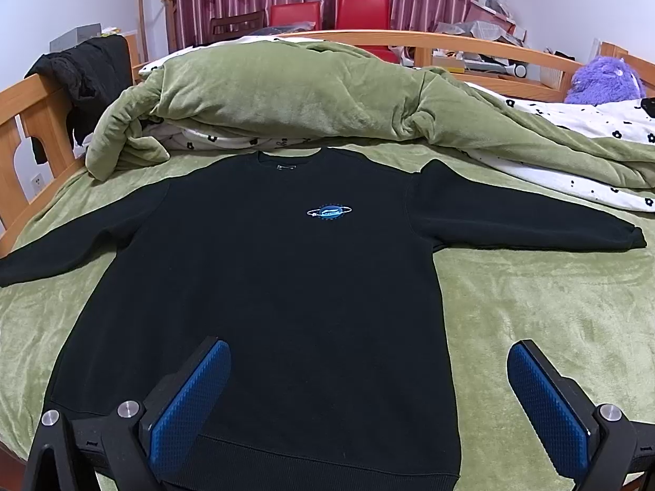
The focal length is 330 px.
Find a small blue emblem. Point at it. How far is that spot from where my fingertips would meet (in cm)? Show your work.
Where the fingertips would meet: pixel (372, 338), depth ≈ 12.9 cm
Small blue emblem: pixel (330, 212), depth ≈ 54.0 cm
Forward = object depth - fingertip depth = 54.0 - 12.9 = 41.1 cm
Right of the fingertips ≈ -6.7 cm
Down from the fingertips ≈ -9.8 cm
Distance = √(forward² + right² + down²) = √(41.1² + (-6.7)² + (-9.8)²) = 42.8 cm
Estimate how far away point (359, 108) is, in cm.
71.4
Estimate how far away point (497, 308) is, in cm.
39.1
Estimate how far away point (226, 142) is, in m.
0.717
